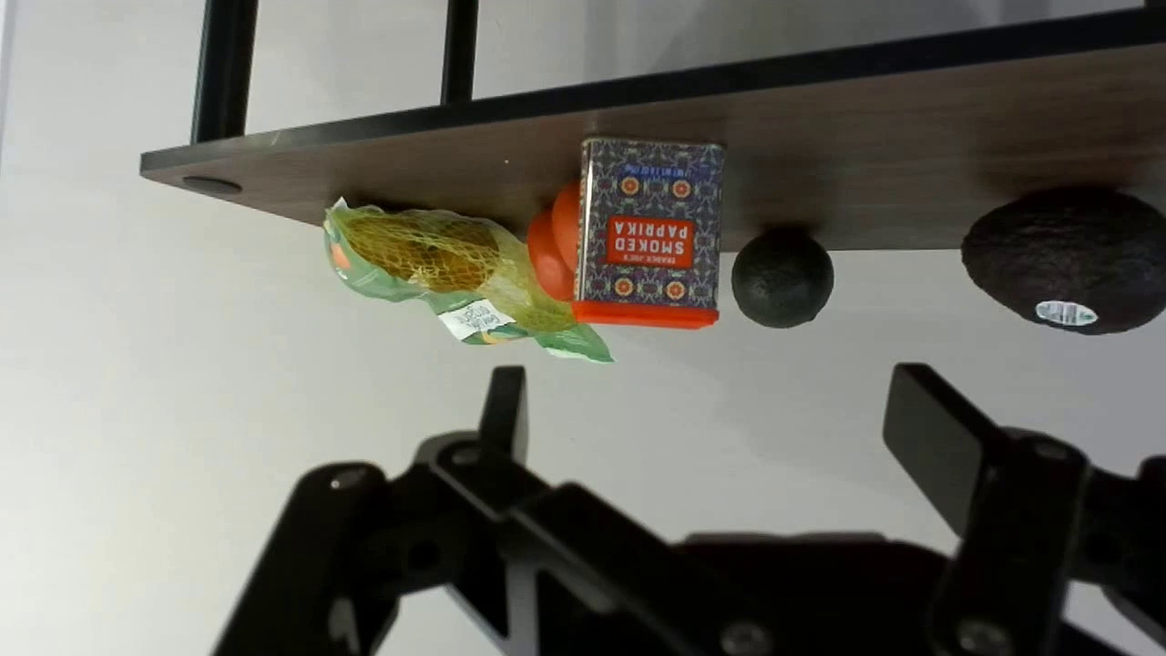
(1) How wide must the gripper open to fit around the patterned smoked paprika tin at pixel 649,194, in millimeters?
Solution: around 59 mm
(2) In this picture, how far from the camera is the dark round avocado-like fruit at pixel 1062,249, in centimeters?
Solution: around 30.2 cm
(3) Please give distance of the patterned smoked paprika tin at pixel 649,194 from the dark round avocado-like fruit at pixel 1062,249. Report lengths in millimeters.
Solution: around 189 mm
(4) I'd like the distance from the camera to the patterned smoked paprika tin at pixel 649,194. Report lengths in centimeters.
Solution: around 28.8 cm
